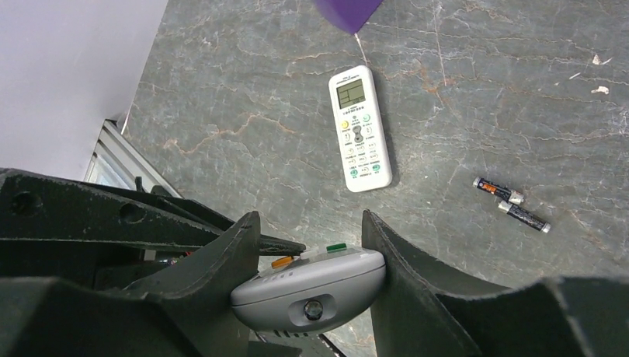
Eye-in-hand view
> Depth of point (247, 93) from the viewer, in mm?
It's 464 millimetres away.
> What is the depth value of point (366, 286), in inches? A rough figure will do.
I'd estimate 4 inches.
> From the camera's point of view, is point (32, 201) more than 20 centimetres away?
No.
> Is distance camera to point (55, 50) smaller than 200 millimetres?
No.
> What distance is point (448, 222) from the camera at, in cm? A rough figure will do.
Roughly 33 centimetres from the viewpoint.
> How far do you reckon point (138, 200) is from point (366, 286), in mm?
Just about 117 millimetres.
